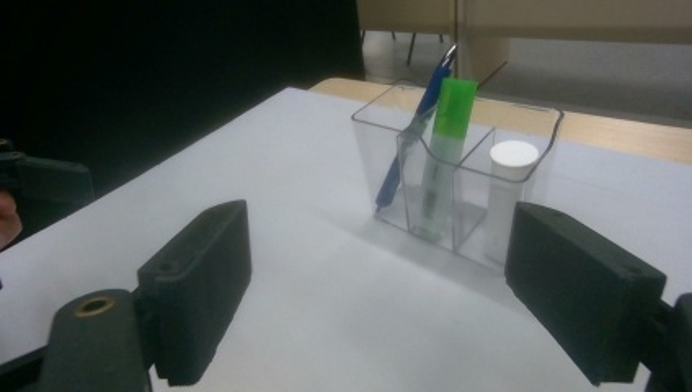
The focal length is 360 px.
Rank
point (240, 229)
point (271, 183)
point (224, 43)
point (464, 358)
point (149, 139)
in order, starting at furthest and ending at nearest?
point (224, 43), point (149, 139), point (271, 183), point (464, 358), point (240, 229)

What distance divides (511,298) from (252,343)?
0.597ft

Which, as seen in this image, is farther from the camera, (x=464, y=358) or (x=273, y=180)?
(x=273, y=180)

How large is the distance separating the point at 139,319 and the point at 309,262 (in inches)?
9.54

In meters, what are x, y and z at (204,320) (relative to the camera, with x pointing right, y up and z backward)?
(-0.027, -0.024, -0.068)

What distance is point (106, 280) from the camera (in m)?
0.328

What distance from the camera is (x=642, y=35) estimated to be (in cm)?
128.2

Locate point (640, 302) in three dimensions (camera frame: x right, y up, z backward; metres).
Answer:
(0.052, -0.019, -0.062)

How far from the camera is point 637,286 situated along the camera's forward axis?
6.1 cm

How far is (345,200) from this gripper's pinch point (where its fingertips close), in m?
0.239

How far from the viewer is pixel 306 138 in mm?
462

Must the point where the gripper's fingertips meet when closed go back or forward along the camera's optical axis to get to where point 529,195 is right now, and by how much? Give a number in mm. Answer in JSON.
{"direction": "forward", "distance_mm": 99}

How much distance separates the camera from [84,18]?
0.802 m

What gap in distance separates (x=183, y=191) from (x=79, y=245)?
0.386 feet

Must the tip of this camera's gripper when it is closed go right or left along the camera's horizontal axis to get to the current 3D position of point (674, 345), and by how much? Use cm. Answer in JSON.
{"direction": "right", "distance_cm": 4.4}

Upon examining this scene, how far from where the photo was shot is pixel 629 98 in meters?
1.623

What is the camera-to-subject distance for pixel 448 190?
237 mm

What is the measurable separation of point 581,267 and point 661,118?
6.318 feet

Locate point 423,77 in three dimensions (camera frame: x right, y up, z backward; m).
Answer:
(0.473, 0.718, -2.149)

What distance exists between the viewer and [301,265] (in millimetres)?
298

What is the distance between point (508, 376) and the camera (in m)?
0.202

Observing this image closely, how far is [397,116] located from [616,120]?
0.289m

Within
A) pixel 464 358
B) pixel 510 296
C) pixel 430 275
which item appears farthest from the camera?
pixel 430 275

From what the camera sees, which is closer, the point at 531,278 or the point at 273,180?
the point at 531,278

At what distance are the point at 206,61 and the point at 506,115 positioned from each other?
101.2 centimetres

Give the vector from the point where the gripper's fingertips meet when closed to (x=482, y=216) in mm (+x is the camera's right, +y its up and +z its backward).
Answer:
(80, -7, -118)
